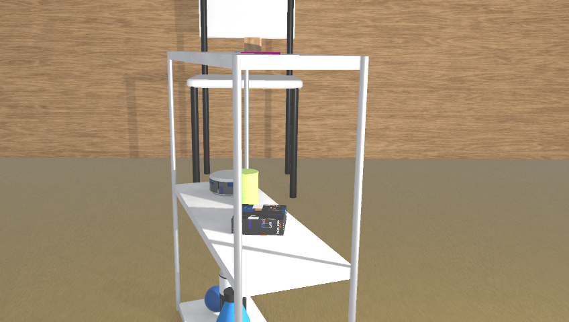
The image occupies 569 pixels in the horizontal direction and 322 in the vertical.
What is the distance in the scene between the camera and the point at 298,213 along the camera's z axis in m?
1.774

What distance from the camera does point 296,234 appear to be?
2.537 feet

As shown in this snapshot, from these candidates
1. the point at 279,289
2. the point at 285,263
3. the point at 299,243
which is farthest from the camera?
the point at 299,243

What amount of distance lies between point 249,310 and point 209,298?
9.7 cm

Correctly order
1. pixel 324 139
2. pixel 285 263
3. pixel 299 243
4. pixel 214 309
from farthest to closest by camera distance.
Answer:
pixel 324 139
pixel 214 309
pixel 299 243
pixel 285 263

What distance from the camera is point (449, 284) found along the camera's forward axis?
4.108ft

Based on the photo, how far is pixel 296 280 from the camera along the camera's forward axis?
63.1 cm

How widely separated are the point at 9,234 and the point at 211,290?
0.850 metres

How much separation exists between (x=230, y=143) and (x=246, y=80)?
5.255 ft

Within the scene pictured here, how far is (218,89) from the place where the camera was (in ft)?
8.440

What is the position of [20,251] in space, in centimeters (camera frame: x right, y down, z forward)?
(-75.5, 25.8, 141.4)

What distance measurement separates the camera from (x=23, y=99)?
8.323ft

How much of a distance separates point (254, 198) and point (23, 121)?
212.4 cm

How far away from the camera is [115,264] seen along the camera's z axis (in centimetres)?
133.6

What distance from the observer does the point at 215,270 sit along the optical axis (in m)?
1.308

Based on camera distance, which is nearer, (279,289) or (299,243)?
(279,289)

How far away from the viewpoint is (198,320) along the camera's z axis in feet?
3.406

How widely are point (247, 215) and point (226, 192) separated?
0.636 feet

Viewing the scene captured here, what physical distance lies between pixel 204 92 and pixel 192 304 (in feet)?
4.260

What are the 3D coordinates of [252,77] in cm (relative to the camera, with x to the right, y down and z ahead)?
(-13.1, -34.2, 202.6)

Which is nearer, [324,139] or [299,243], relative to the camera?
[299,243]

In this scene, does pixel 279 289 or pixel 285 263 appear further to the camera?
pixel 285 263

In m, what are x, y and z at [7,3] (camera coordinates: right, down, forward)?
(-1.364, -0.774, 2.432)
